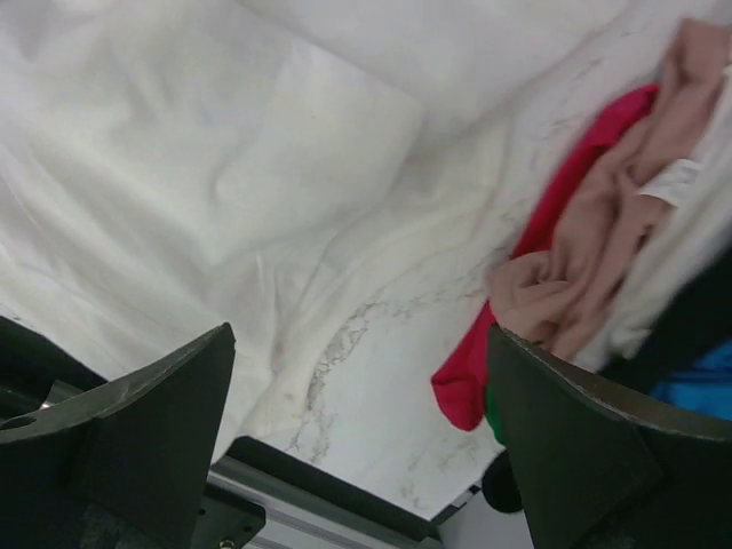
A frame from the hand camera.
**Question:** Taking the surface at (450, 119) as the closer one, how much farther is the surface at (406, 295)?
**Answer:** Roughly 4.4 cm farther from the camera.

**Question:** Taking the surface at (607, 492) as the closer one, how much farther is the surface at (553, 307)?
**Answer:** Roughly 16.3 cm farther from the camera.

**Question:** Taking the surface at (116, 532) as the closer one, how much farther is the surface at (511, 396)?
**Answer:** Roughly 4.5 cm farther from the camera.

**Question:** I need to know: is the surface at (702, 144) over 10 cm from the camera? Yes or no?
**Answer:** Yes.

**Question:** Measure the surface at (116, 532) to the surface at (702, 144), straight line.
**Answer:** ~27.6 cm

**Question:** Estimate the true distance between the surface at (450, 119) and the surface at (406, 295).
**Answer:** Looks like 10.6 cm.

